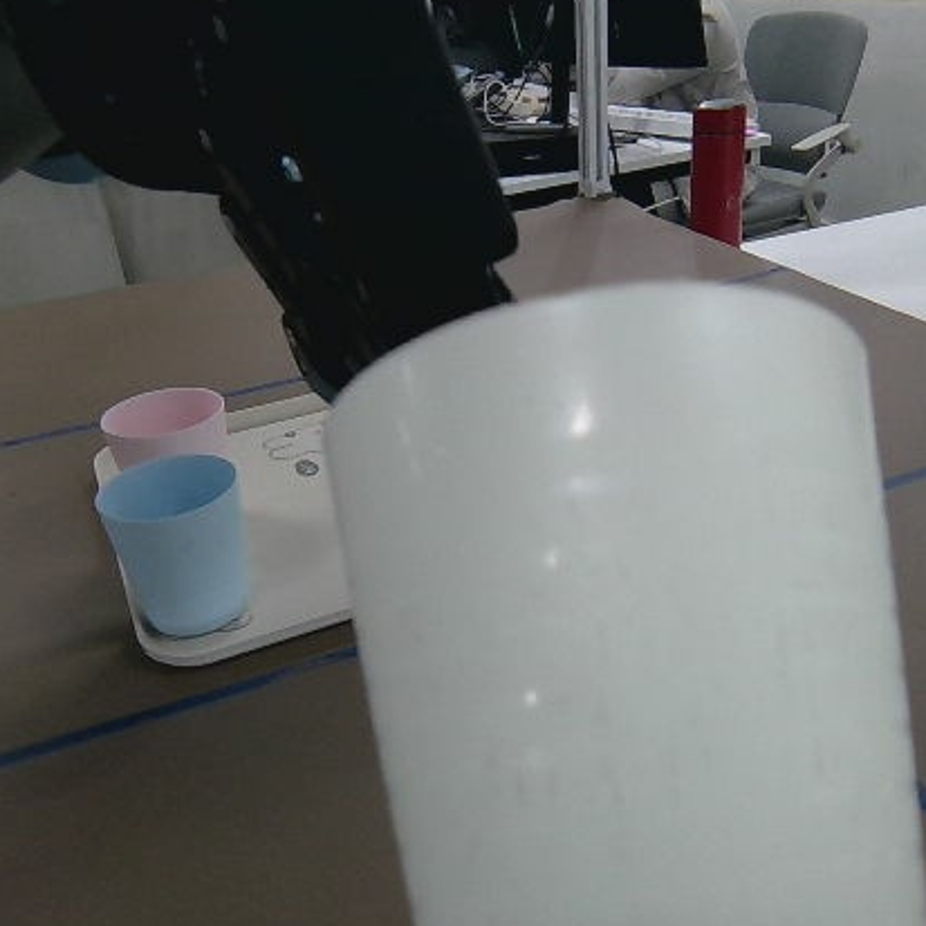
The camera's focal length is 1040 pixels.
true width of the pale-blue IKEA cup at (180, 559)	7.0 cm
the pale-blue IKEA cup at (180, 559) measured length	10.7 cm
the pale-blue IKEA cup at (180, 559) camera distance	56.2 cm
